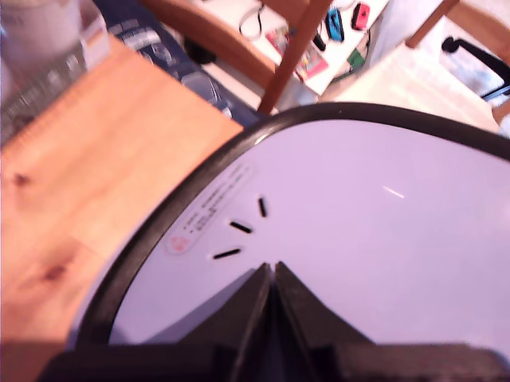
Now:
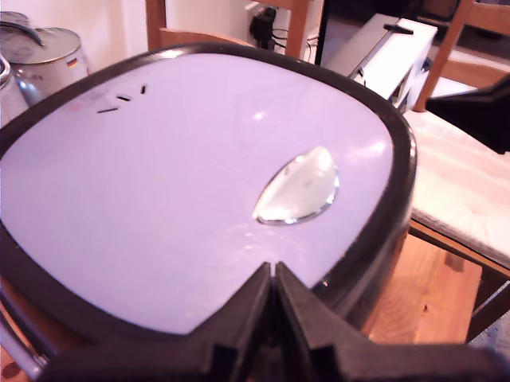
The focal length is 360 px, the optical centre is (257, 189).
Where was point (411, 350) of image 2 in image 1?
on the gripper
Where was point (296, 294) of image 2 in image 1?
on the gripper
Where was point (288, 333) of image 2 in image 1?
on the gripper
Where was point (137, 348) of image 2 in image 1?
on the gripper
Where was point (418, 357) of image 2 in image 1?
on the gripper
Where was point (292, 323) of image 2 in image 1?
on the gripper
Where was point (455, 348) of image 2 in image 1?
on the gripper
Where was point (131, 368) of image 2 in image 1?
on the gripper
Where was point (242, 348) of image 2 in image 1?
on the gripper
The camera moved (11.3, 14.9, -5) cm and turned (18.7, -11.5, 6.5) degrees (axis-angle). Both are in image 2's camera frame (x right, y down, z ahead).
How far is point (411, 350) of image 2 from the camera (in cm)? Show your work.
Same point in image 1: it moves with the camera, so can't triangulate
Estimated depth: about 5.5 cm
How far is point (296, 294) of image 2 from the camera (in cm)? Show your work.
Same point in image 1: it moves with the camera, so can't triangulate
Estimated depth: about 10.2 cm
